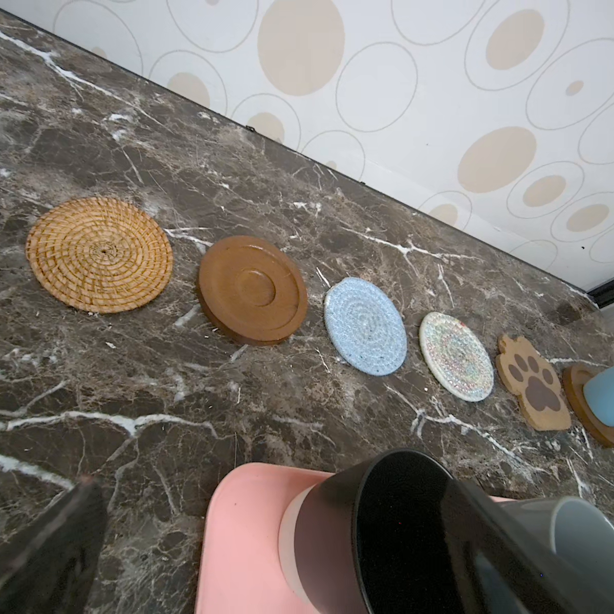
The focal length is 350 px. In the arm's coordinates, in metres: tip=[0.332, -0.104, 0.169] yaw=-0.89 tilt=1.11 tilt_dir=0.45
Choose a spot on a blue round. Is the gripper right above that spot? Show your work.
Blue round: at (363, 318)
Going straight down, the gripper lands at: (163, 535)
Offset right in the image ≈ 0.177 m
Offset up in the image ≈ 0.186 m
Image right, in the arm's axes = (cos(yaw), sin(yaw)) = (cos(-0.89), sin(-0.89)) = (0.629, -0.777)
Image up, in the arm's axes = (-sin(yaw), cos(yaw)) = (0.777, 0.629)
Move = offset right * image right + offset up * image up = 0.177 * (0.629, -0.777) + 0.186 * (0.777, 0.629) = (0.256, -0.021) m
New position = tip + move = (0.332, -0.104) + (0.256, -0.021) = (0.588, -0.125) m
Length of the move = sqrt(0.256^2 + (-0.021)^2) = 0.257 m
Lined up (within 0.02 m)? 0.257 >= 0.02, so no
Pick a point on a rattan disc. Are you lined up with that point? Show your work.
Rattan disc: at (100, 257)
Going straight down, the gripper lands at: (163, 535)
Offset right in the image ≈ -0.081 m
Offset up in the image ≈ 0.178 m
Image right, in the arm's axes = (cos(yaw), sin(yaw)) = (cos(-0.89), sin(-0.89)) = (0.629, -0.777)
Image up, in the arm's axes = (-sin(yaw), cos(yaw)) = (0.777, 0.629)
Move = offset right * image right + offset up * image up = -0.081 * (0.629, -0.777) + 0.178 * (0.777, 0.629) = (0.087, 0.175) m
New position = tip + move = (0.332, -0.104) + (0.087, 0.175) = (0.419, 0.071) m
Length of the move = sqrt(0.087^2 + 0.175^2) = 0.195 m
Lined up (within 0.02 m)? 0.195 >= 0.02, so no
